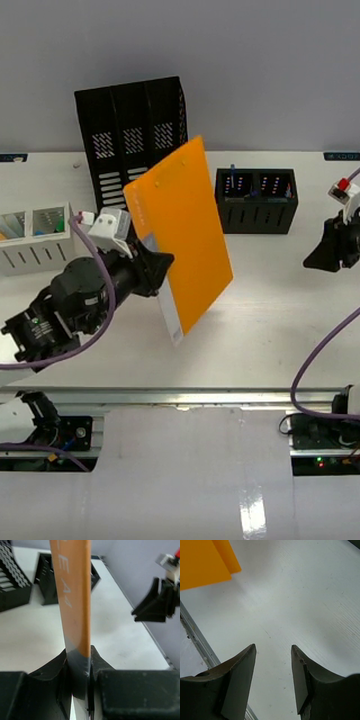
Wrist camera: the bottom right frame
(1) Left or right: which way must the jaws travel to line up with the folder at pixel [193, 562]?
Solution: left
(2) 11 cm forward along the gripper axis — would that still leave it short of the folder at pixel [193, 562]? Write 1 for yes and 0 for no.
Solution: 1
